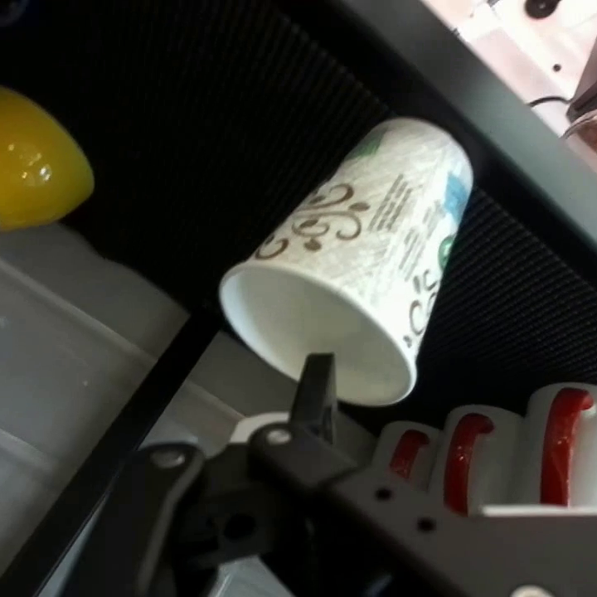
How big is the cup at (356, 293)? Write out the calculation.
Real span ≈ 12.6 cm
Edge pixels: (280, 370), (471, 180)
Span in the image = √((471 - 280)² + (370 - 180)²) = 269 px
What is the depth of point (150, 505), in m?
0.095
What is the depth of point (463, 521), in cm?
8.6
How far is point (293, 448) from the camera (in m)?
0.112
